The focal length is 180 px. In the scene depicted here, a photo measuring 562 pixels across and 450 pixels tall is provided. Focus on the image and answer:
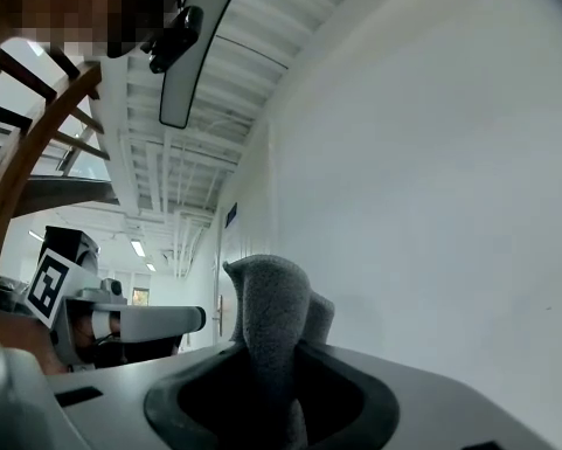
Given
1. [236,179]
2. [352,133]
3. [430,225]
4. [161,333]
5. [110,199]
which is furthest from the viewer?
[110,199]

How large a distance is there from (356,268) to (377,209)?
0.142m

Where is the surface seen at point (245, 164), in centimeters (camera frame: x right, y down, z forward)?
(-27.6, -49.3, 139.2)

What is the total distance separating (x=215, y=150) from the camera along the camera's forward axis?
1.589 metres

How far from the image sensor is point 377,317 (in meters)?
0.311

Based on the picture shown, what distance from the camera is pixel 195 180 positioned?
6.966ft

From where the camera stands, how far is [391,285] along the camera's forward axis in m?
0.308

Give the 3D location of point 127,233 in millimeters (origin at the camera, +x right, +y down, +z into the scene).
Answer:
(-3125, 62, 2907)

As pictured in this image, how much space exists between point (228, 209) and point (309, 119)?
1.133 m

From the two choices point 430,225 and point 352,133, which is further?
point 352,133

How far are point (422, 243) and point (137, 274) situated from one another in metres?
5.464

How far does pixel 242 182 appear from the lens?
1359mm

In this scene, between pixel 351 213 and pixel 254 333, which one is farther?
pixel 351 213

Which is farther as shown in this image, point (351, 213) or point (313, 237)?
point (313, 237)

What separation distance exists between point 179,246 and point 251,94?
10.614ft

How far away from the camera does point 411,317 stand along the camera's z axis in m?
0.256

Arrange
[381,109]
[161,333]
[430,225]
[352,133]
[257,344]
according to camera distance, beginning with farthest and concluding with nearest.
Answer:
[352,133], [381,109], [430,225], [161,333], [257,344]

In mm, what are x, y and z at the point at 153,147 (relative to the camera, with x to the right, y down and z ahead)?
(-1146, -750, 1369)

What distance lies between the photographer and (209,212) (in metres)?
2.464

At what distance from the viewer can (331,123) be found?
58.1 centimetres

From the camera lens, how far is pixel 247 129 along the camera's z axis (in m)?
1.601

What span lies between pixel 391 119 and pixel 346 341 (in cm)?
55.4

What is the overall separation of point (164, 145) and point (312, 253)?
1.576 m
